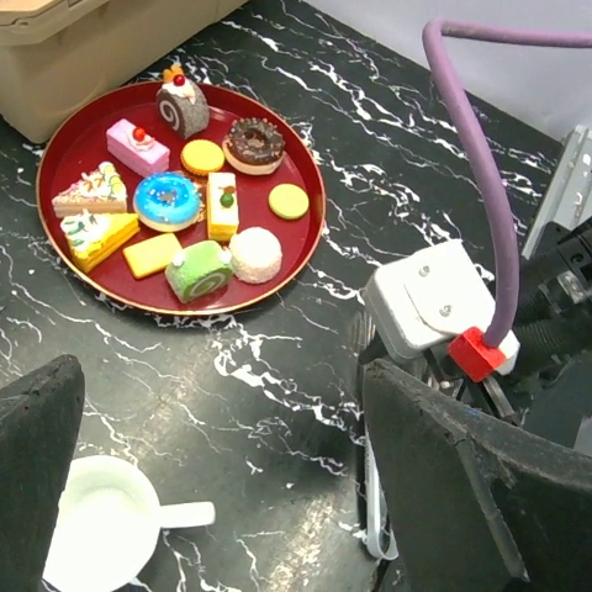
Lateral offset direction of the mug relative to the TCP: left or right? Left.
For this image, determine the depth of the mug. 35.8 centimetres.
